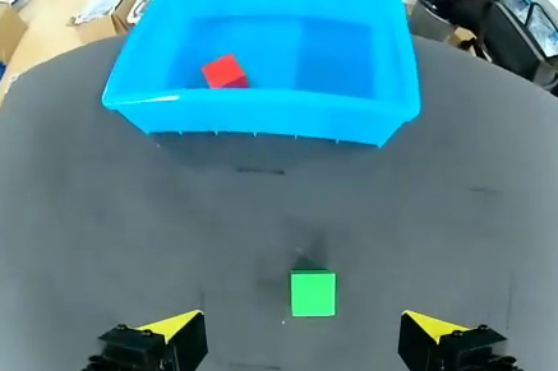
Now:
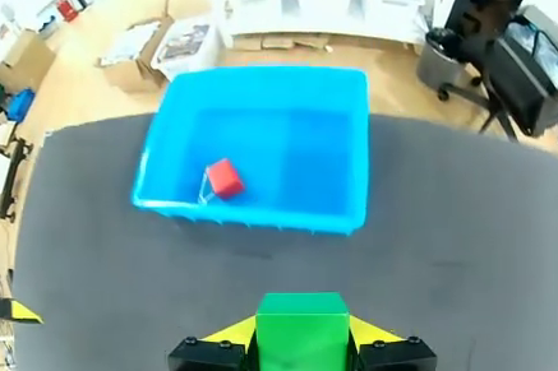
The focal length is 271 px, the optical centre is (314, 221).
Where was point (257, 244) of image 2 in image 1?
[265, 157]
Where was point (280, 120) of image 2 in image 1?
[291, 26]
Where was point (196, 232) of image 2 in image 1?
[185, 152]
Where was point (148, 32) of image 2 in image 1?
out of view
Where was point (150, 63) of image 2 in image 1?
[126, 17]
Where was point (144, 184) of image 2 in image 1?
[123, 79]
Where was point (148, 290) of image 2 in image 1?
[119, 230]
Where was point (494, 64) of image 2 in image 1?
[490, 25]
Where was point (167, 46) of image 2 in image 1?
[145, 1]
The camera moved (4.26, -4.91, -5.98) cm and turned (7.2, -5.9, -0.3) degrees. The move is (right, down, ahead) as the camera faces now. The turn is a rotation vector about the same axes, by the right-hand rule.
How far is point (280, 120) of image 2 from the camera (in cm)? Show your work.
In image 1: (291, 26)
Lens distortion: too large to triangulate
Depth by eye ≈ 31.0 cm
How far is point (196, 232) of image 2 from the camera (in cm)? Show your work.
In image 1: (185, 152)
Lens distortion: too large to triangulate
Depth by eye ≈ 28.5 cm
